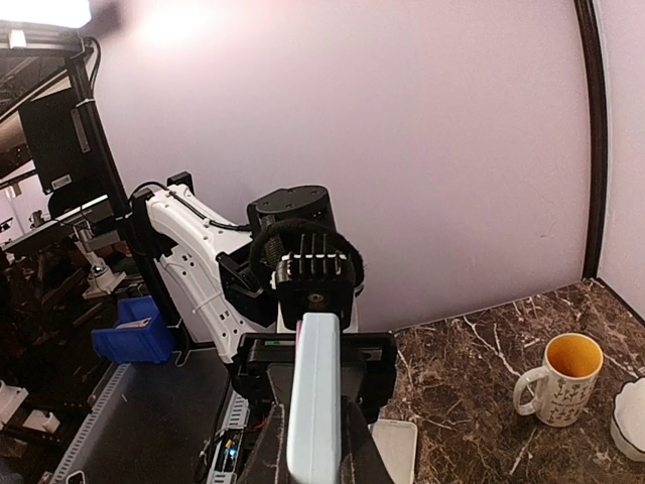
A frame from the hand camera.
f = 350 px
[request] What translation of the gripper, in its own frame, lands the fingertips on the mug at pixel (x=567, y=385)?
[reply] It's 32.4 centimeters to the right, 22.0 centimeters down and 16.1 centimeters forward in the gripper's frame.
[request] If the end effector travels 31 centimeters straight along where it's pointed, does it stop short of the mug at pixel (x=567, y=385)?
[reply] No
